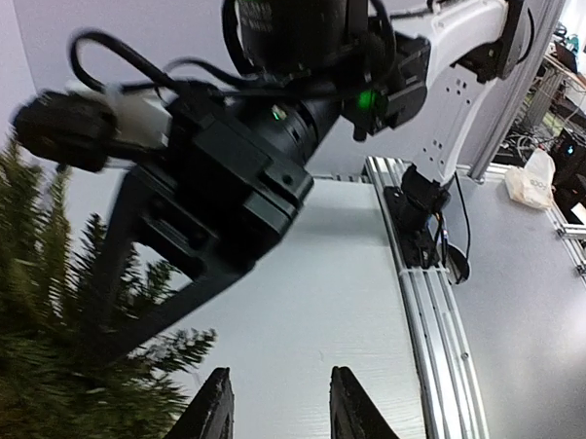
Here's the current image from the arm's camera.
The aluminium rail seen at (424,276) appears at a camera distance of 0.56 metres.
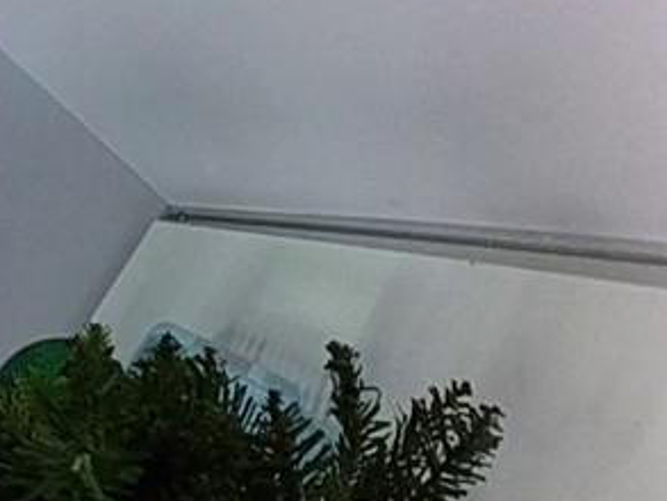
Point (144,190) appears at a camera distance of 0.97 metres.
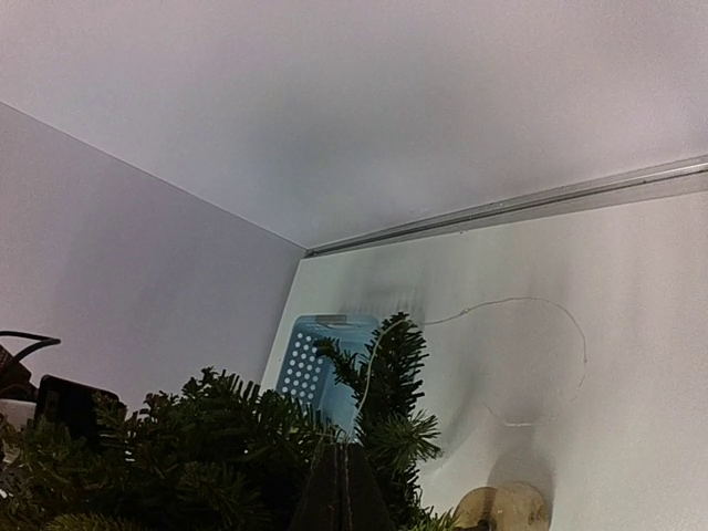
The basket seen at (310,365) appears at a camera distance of 0.60 metres.
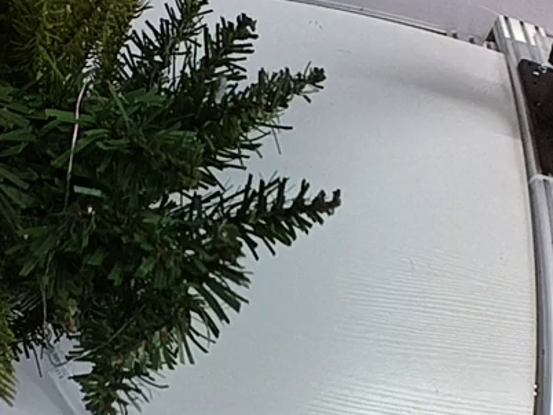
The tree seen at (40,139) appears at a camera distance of 0.12 metres.
